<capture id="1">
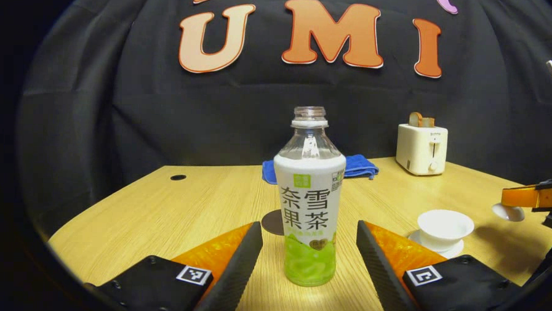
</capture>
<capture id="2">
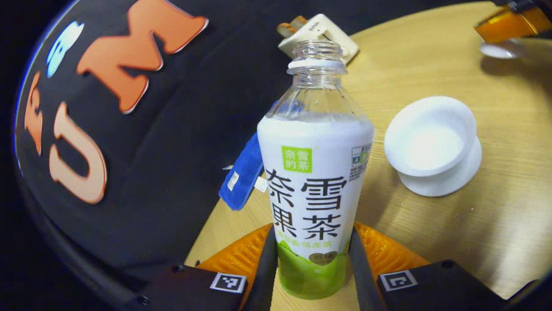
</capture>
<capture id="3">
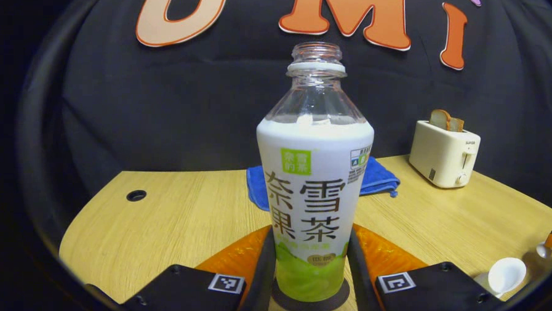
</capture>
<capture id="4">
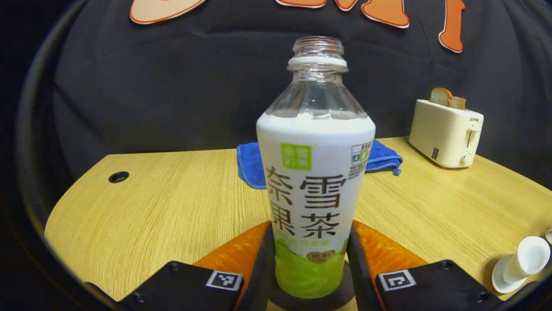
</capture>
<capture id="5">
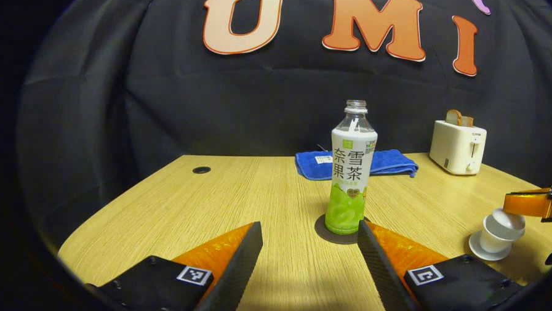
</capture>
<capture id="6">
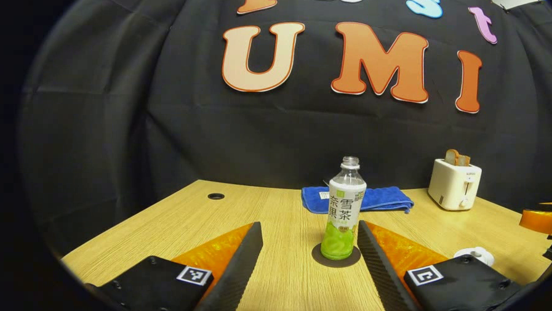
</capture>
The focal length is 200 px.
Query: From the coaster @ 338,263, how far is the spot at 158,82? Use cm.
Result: approx. 29.1 cm
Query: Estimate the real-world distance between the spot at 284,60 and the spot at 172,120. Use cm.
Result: approx. 15.8 cm
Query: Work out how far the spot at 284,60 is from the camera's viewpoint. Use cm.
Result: approx. 19.7 cm
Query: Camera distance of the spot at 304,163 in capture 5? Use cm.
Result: approx. 17.3 cm
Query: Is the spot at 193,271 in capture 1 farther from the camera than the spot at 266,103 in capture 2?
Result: no
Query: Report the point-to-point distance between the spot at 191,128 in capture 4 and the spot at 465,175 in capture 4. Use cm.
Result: approx. 21.7 cm
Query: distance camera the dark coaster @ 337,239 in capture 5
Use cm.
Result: approx. 8.2 cm
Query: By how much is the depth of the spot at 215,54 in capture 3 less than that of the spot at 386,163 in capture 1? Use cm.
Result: 48.2 cm
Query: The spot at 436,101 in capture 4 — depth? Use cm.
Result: approx. 12.4 cm
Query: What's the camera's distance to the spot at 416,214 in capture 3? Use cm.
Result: approx. 9.7 cm
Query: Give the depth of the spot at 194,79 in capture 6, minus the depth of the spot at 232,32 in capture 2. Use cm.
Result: -29.3 cm
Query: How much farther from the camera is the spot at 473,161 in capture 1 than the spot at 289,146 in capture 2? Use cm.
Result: 49.1 cm
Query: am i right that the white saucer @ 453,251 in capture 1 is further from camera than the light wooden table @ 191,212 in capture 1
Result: no
